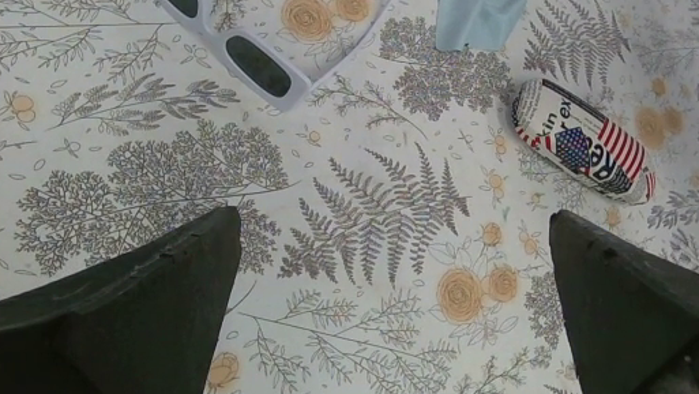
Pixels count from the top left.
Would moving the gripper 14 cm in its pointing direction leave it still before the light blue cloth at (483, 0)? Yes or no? yes
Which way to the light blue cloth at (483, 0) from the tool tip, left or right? Should be right.
